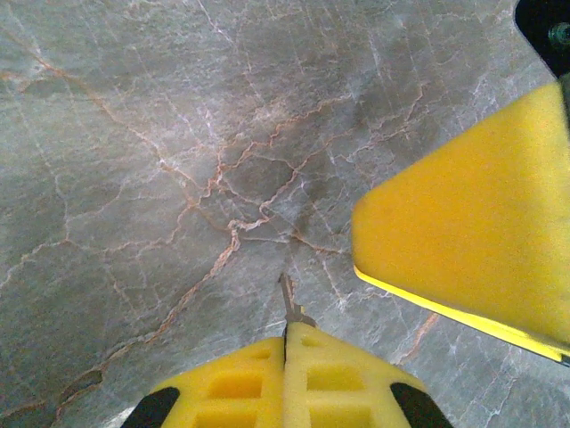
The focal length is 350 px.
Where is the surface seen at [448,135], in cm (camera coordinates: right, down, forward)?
(7.9, -3.7, 16.4)

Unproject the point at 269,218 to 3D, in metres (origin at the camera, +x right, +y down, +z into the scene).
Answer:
(-0.004, 0.001, 0.118)

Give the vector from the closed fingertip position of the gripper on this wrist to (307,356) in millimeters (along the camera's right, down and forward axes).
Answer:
(5, -4, -18)

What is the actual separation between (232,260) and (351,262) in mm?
50

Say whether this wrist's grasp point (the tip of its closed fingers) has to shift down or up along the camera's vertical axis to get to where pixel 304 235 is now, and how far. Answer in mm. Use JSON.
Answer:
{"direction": "up", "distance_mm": 27}

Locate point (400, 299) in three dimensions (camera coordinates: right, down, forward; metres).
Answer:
(0.052, 0.037, 0.152)

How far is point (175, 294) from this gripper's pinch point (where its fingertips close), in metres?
0.036

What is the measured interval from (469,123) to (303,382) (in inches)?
6.26

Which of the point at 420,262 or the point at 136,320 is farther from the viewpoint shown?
the point at 136,320

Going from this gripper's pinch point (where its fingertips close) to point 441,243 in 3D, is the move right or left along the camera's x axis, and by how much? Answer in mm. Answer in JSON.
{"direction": "right", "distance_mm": 25}

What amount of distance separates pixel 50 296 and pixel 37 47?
0.061m

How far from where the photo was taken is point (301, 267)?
0.412 ft

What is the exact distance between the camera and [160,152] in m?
0.100

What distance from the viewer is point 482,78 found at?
177 millimetres

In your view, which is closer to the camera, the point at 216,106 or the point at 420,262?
the point at 420,262

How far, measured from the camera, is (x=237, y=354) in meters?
0.078

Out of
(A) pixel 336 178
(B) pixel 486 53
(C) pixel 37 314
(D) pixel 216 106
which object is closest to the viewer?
(C) pixel 37 314

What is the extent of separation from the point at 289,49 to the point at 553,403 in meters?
0.274

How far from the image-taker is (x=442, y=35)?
16.0 cm

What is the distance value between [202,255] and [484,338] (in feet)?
0.535

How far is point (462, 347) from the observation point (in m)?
0.177

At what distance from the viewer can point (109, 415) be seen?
96mm

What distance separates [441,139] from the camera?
0.162 metres

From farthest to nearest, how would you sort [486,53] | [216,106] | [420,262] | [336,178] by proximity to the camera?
1. [486,53]
2. [336,178]
3. [216,106]
4. [420,262]

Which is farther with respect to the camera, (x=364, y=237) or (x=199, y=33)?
(x=199, y=33)

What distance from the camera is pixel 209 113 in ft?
0.350

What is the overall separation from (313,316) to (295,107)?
0.247ft
